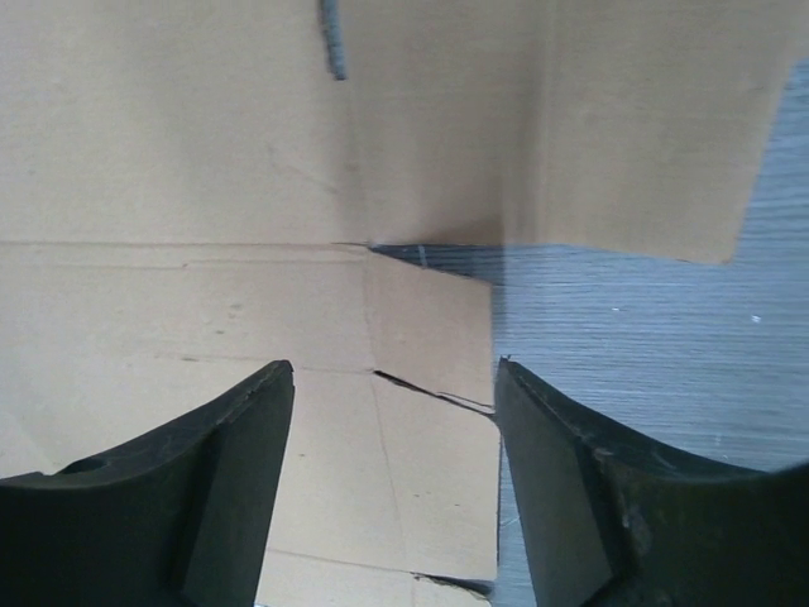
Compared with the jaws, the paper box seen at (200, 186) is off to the left.
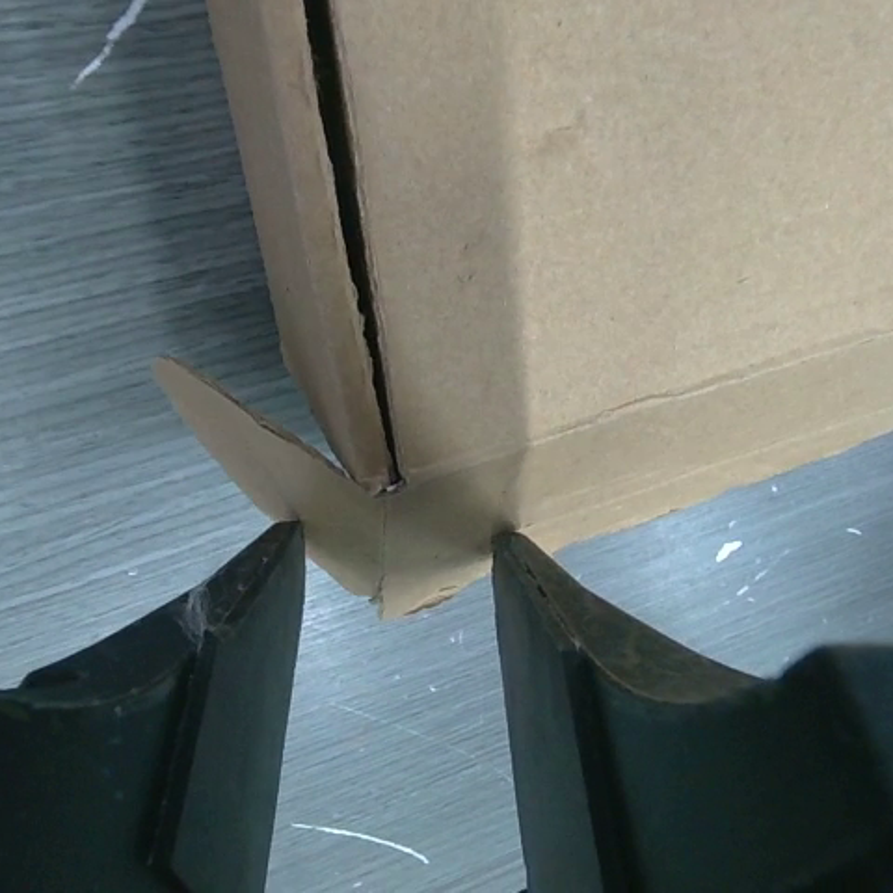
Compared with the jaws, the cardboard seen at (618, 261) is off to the right.
